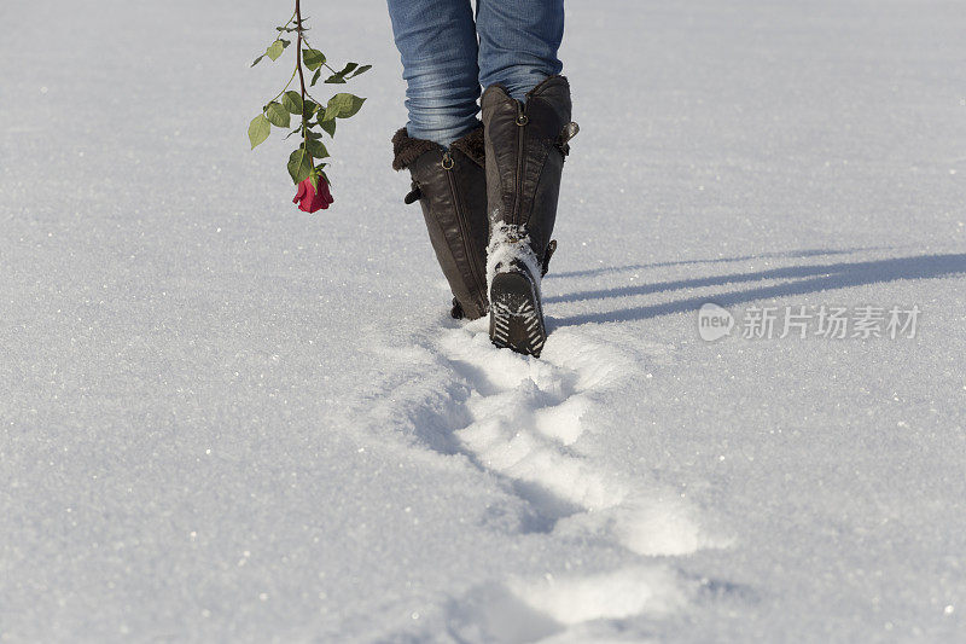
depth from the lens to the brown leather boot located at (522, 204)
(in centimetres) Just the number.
231

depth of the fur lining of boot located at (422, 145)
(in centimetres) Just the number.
237

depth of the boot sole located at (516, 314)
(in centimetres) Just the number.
226

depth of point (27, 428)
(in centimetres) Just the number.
203

